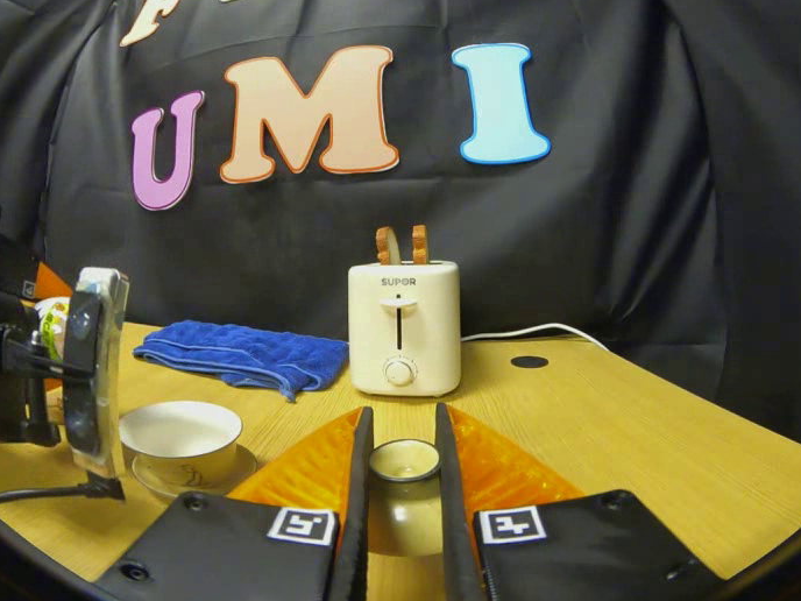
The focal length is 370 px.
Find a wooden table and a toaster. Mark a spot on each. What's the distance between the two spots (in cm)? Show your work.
Wooden table: pixel (652, 450), depth ≈ 22.2 cm
Toaster: pixel (405, 327), depth ≈ 40.6 cm
Gap in the image plane ≈ 23.2 cm
Depth gap = 40.6 - 22.2 = 18.4 cm
Distance = √(gap in the image plane² + depth gap²) = √(23.2² + 18.4²) = 29.6 cm
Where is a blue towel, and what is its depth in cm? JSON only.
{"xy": [245, 358], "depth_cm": 46.8}
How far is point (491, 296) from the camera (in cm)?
68.8
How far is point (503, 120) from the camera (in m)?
0.69
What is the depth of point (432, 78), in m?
0.72
